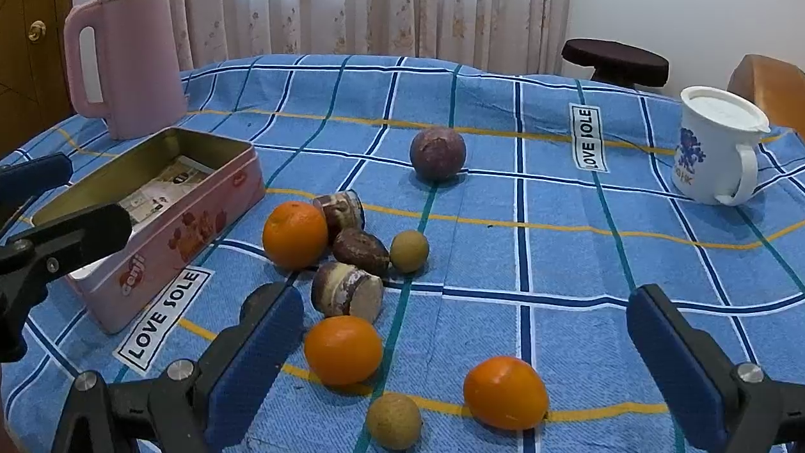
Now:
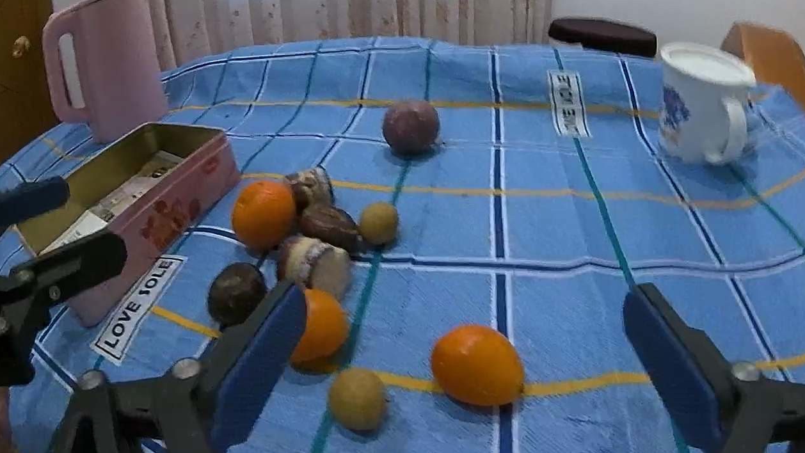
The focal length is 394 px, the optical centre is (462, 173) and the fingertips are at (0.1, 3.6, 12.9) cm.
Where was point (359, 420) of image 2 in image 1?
[394, 440]
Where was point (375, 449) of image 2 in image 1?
out of view
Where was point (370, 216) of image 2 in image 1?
[402, 244]
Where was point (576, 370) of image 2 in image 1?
[593, 400]
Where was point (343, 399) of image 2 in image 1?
[379, 421]
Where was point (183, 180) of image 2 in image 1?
[212, 192]
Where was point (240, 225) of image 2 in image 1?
[271, 244]
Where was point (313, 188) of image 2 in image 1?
[345, 212]
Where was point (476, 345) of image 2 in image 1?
[507, 374]
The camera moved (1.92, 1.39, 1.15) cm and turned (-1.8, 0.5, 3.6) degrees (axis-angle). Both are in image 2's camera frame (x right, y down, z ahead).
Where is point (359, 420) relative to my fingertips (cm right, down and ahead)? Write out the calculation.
Same point in image 1: (394, 440)
Lens distortion: too large to triangulate
Depth ≈ 13.1 cm
Right of the camera ≈ -4.1 cm
Down from the camera ≈ 9.9 cm
Offset = (right, down, depth) - fingertips = (-4.1, 9.9, 13.1) - (0.1, 3.6, 12.9) = (-4.2, 6.3, 0.2) cm
Would closing now pinch that exact spot? no
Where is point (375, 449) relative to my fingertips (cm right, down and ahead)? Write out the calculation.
Same point in image 1: out of view, so can't triangulate
Depth ≈ 13.0 cm
Right of the camera ≈ -3.6 cm
Down from the camera ≈ 11.4 cm
Offset = (right, down, depth) - fingertips = (-3.6, 11.4, 13.0) - (0.1, 3.6, 12.9) = (-3.7, 7.8, 0.1) cm
Would closing now pinch that exact spot? no
